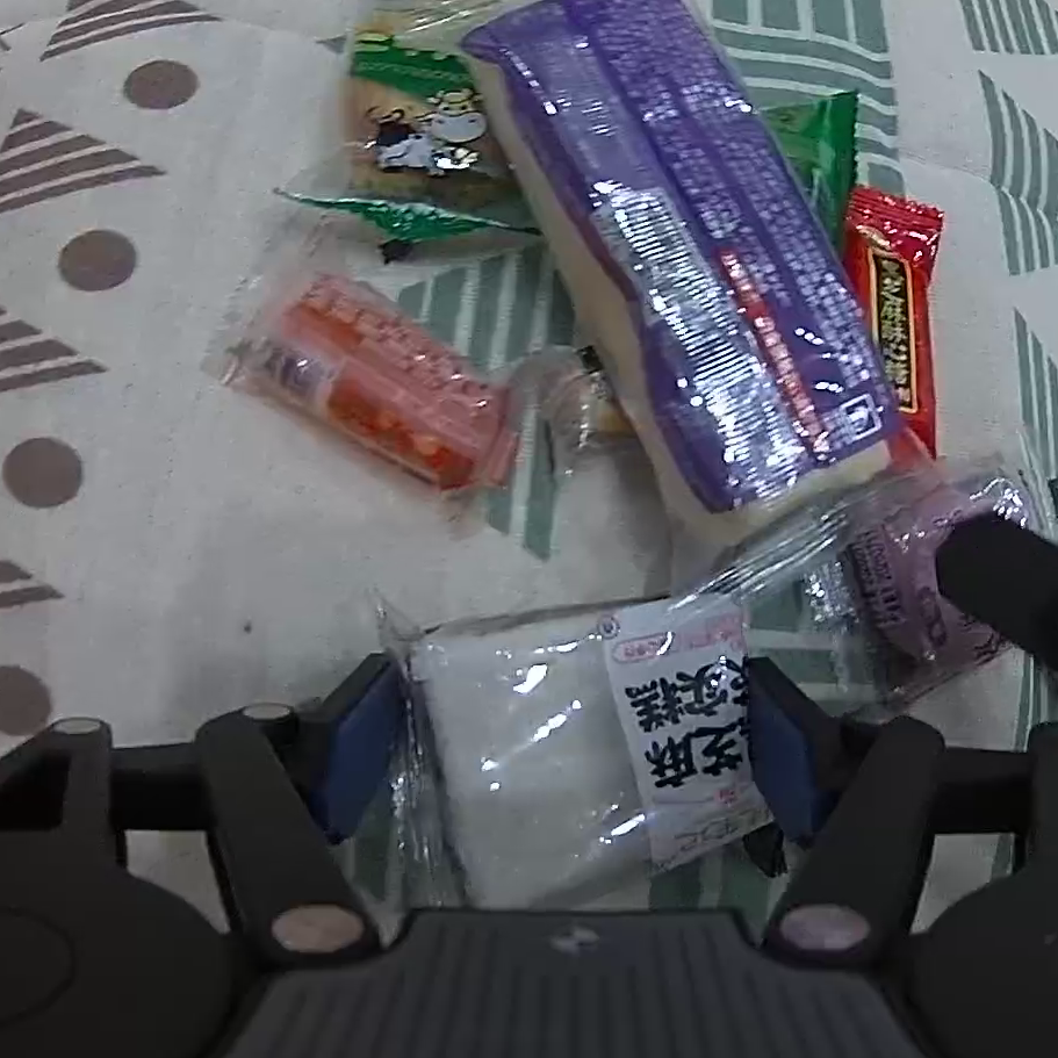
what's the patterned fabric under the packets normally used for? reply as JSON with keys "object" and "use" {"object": "patterned fabric", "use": "covering a surface such as a bed or table"}
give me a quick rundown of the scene A black gripper with blue pads is positioned around a clear-wrapped white block with a printed label. Behind it are more wrapped snacks, including a long purple packet, an orange-pink one, a red one and one with a cartoon cow. They all lie on a pale cloth printed with dots, stripes and triangles.
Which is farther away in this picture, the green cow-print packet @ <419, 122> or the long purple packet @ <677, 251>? the green cow-print packet
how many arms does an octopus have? eight
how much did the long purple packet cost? can't tell from the photo
